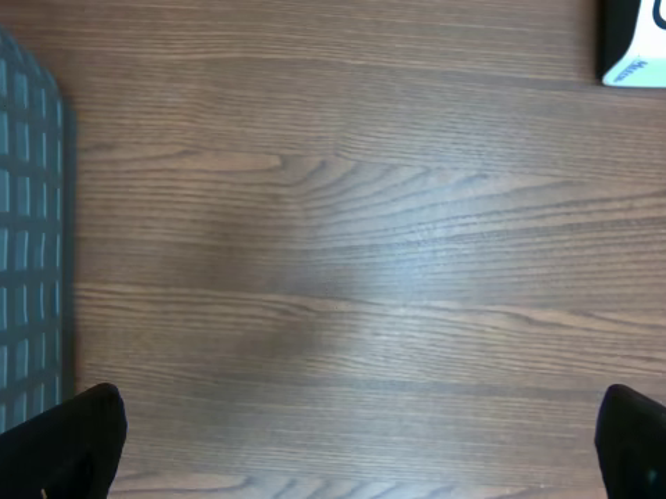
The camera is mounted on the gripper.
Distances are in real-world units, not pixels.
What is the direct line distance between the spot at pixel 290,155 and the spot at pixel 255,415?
232 millimetres
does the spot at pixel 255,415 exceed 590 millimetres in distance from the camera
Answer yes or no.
no
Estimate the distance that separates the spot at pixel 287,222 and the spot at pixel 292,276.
48 millimetres
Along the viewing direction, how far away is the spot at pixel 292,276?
402 millimetres
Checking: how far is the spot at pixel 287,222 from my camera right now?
403 millimetres
